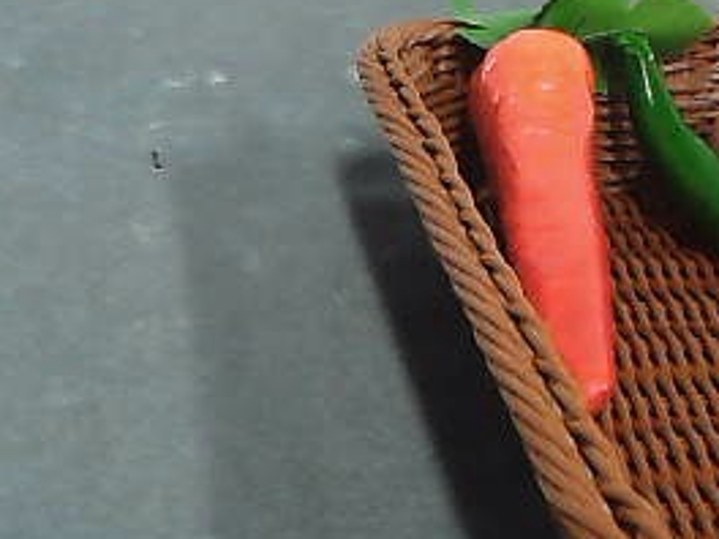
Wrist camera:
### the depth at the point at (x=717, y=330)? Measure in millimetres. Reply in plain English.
The z-distance from the camera to the point at (x=717, y=330) is 376 millimetres.

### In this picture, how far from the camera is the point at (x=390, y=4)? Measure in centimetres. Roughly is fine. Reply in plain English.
The range from the camera to the point at (x=390, y=4) is 65 centimetres.

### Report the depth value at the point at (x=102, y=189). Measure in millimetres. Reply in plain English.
Along the camera's viewing axis, the point at (x=102, y=189) is 454 millimetres out.

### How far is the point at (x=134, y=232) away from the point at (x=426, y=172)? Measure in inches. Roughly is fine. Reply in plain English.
A string stretched from the point at (x=134, y=232) to the point at (x=426, y=172) would measure 5 inches.

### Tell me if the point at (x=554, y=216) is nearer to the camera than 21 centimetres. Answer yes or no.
No.

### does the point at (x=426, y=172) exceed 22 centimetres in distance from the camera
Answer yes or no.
Yes.

